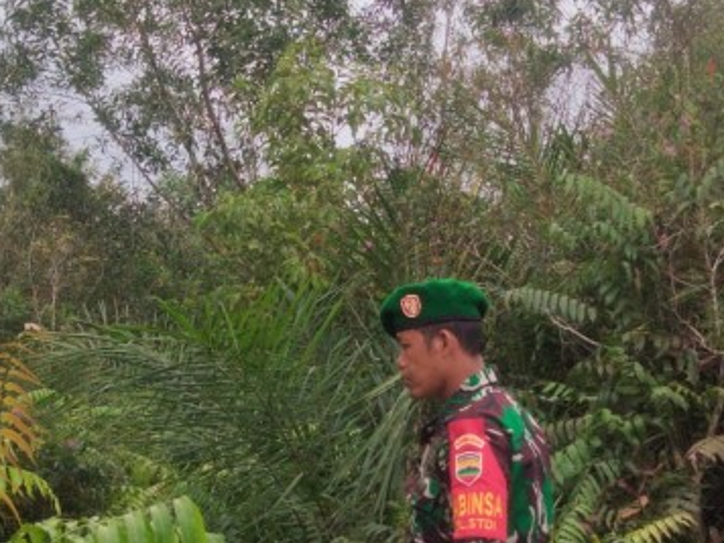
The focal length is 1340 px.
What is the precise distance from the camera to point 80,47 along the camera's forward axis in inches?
691

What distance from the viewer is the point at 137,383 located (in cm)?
553

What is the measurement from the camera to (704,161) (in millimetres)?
6362

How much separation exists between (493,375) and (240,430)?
205 cm

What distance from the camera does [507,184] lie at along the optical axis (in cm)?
683

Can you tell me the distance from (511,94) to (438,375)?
4973 millimetres

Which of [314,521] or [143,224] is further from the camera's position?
[143,224]

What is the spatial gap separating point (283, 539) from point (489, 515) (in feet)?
7.85

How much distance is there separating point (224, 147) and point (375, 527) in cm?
1252

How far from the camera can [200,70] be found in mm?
17271

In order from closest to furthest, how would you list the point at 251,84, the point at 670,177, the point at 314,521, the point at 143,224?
the point at 314,521, the point at 670,177, the point at 251,84, the point at 143,224

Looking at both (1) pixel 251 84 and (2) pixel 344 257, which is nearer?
(2) pixel 344 257

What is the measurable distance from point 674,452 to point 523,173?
173 cm

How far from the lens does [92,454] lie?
8.61 m

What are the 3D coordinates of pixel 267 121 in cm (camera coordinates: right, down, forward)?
(-69, -108, 992)

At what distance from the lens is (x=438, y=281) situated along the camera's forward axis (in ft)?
11.2

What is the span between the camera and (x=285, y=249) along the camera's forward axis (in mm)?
7981

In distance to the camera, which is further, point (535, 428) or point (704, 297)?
point (704, 297)

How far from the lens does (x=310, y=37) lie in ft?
38.9

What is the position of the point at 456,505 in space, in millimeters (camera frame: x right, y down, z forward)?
(226, 559, 3170)

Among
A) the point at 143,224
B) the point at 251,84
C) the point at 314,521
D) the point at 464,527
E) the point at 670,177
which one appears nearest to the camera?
the point at 464,527

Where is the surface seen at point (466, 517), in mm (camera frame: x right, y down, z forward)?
(249, 585, 3150)

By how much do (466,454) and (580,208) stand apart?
11.3ft
